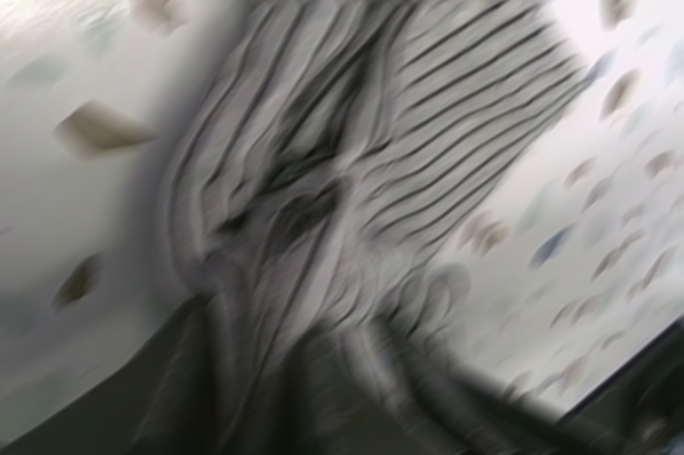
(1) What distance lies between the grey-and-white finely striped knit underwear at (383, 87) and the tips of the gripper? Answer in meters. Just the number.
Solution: 0.050
